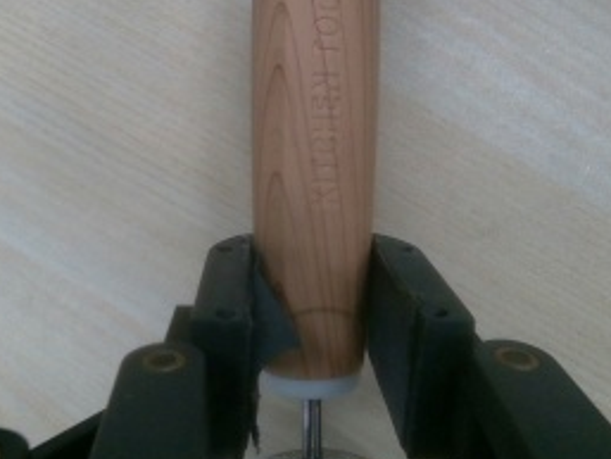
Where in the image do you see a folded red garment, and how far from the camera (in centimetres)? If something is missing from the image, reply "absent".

absent

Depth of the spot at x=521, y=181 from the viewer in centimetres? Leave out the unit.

12.7

